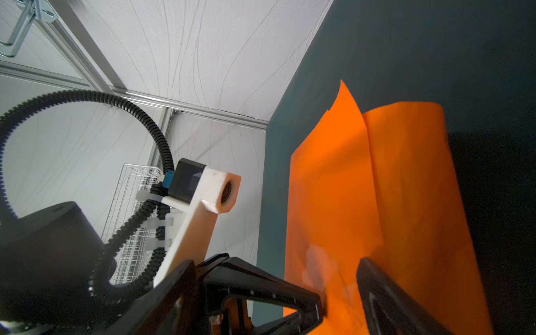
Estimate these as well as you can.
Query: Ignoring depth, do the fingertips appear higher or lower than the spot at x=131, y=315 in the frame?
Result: higher
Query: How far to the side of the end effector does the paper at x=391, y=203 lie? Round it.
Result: right by 6 centimeters
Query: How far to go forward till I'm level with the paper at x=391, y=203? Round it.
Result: 2 centimeters
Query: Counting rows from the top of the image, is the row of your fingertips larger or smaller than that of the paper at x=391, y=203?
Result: larger
